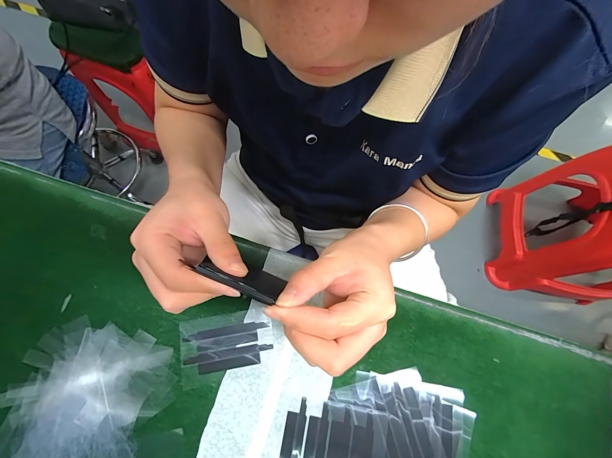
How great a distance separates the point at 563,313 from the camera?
1111 mm

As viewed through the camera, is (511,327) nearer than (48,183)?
Yes

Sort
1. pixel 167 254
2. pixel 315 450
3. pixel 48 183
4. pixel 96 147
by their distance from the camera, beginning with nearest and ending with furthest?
pixel 167 254 < pixel 315 450 < pixel 48 183 < pixel 96 147

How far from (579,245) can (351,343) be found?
89.7cm

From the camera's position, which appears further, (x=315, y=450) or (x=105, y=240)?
(x=105, y=240)

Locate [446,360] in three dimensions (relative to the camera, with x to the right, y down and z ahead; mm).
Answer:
(126, 119, 250)

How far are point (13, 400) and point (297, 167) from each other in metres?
0.334

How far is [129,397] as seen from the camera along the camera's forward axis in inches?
9.29

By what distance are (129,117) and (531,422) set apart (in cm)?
140.3

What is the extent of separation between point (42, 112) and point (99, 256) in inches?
21.54

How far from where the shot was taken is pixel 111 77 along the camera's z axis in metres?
0.746

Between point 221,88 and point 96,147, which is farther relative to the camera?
point 96,147

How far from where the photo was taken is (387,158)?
254 millimetres

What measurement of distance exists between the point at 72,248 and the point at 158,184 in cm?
93.1

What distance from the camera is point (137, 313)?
0.257 metres

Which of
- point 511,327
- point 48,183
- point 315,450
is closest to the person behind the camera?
point 315,450

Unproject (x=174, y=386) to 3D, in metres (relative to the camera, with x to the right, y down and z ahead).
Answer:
(-0.114, 0.137, 0.240)

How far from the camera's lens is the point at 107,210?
28.2 cm

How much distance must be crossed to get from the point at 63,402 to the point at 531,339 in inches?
16.27

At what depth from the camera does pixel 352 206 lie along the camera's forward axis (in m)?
0.362

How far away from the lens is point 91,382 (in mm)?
236

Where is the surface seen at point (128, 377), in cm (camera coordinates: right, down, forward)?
(-15.3, 12.9, 24.0)

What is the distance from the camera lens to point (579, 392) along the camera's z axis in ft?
0.803
